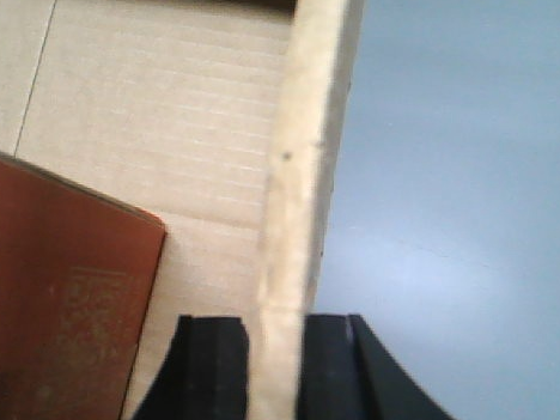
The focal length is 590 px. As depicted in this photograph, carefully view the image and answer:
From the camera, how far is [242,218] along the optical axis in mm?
271

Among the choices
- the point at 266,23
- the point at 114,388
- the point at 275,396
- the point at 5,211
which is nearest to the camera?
the point at 275,396

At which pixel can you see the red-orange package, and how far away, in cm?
[7,328], 15.9 cm

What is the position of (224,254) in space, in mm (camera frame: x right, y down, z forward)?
(-25, 20, 268)

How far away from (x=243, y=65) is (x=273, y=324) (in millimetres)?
207

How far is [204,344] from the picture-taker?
0.102 meters

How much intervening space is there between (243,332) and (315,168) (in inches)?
1.30

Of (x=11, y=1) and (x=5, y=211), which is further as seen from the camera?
(x=11, y=1)

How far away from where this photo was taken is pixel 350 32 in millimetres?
115

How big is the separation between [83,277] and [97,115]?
0.374 ft

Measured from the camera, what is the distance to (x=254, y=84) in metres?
0.281

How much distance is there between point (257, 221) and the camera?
0.270m

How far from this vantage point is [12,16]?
0.300 meters

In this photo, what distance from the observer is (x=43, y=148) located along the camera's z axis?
28.6 cm

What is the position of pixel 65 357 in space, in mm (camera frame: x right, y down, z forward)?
(-70, 48, 194)

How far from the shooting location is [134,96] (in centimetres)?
28.3

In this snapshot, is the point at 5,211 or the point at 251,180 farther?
the point at 251,180

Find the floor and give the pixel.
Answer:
[485, 171]

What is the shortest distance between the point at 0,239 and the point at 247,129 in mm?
146
